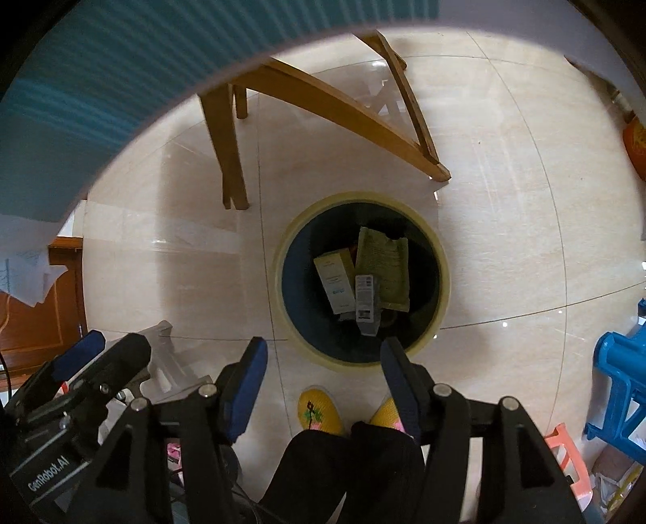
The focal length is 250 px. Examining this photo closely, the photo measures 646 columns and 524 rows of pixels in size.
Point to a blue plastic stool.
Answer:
(622, 379)

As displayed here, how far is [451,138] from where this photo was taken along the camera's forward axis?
463 millimetres

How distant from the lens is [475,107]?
0.434m

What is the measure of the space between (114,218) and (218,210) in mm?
757

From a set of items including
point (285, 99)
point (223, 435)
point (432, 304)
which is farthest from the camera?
point (432, 304)

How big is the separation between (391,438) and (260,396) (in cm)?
38.5

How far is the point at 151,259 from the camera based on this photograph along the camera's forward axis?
2.480 ft

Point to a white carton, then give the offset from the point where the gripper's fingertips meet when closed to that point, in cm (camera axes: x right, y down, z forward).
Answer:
(335, 278), offset (2.0, -3.4, 30.7)

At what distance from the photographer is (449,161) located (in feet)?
1.539

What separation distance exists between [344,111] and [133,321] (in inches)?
43.01

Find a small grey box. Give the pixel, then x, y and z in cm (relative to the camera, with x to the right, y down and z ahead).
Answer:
(365, 302), at (7.3, 4.4, 42.1)

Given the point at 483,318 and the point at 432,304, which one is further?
the point at 483,318

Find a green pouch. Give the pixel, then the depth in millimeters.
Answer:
(384, 266), 426 millimeters

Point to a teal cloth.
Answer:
(81, 101)

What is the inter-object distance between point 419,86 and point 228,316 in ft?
2.715

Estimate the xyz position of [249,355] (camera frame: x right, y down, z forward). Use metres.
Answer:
(-0.032, 0.034, 0.101)

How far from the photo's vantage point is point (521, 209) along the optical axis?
1.380 feet

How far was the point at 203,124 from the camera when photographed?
0.680 meters

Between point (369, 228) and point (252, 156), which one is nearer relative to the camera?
point (369, 228)

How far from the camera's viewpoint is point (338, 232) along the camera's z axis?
412 millimetres

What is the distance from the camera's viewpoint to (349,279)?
0.432m

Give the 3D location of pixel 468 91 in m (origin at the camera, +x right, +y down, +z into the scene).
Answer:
(0.388, -0.501, 0.434)
